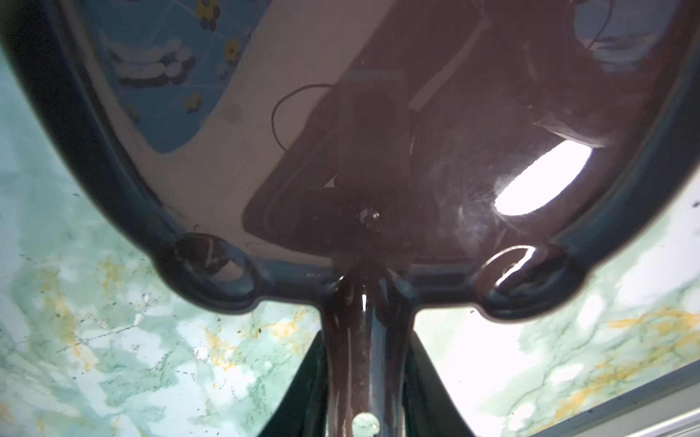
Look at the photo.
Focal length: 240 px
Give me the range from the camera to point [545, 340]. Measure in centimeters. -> Roughly 12.4 cm
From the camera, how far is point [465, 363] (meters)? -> Roughly 0.133 m
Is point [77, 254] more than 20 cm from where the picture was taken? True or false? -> False
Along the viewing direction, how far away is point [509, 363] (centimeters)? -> Roughly 13.3 cm
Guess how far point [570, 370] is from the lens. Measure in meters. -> Roughly 0.134 m
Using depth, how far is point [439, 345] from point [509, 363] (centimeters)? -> Roughly 4.1 cm
